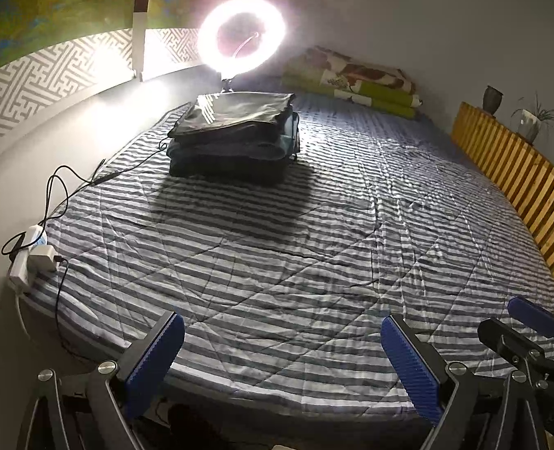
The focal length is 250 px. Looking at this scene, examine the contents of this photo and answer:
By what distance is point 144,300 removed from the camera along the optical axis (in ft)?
1.060

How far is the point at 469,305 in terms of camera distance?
12.96 inches

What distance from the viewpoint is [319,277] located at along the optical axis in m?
0.389

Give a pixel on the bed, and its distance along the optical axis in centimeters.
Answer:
(322,249), 43.5 centimeters

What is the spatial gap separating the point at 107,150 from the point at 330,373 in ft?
2.597

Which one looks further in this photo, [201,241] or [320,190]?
[320,190]

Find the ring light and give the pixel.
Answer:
(242, 36)

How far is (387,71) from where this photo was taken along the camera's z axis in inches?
56.09

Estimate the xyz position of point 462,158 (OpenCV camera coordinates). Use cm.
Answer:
(97.1, -36.4, 102.7)

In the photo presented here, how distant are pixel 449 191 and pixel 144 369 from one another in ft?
2.910

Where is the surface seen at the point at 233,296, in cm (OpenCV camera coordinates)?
(-6.3, 10.4, 35.1)

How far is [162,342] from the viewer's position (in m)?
0.090

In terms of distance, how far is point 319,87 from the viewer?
5.006ft

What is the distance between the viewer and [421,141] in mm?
1062

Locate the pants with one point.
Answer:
(236, 134)

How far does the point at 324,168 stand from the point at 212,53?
0.531m

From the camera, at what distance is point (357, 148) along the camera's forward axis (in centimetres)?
81.9

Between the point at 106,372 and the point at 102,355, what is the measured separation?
30.3cm

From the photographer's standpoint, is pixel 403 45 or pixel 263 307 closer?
pixel 263 307

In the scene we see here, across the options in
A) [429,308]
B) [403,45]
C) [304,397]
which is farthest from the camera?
[403,45]

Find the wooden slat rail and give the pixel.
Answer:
[527, 192]
